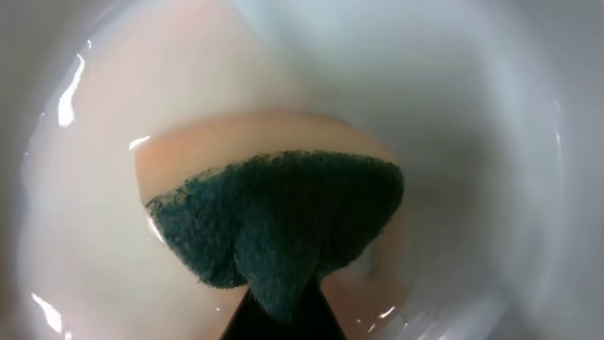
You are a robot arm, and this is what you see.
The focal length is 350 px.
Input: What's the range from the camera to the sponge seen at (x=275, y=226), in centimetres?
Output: 7.3 cm.
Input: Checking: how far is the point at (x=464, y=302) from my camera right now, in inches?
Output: 4.6 in.
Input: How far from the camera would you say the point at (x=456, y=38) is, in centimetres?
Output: 9.8 cm.
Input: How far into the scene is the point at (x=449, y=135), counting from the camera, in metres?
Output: 0.104 m.
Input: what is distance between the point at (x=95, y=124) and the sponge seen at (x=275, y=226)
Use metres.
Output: 0.049 m.
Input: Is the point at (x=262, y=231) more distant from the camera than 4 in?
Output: Nope.
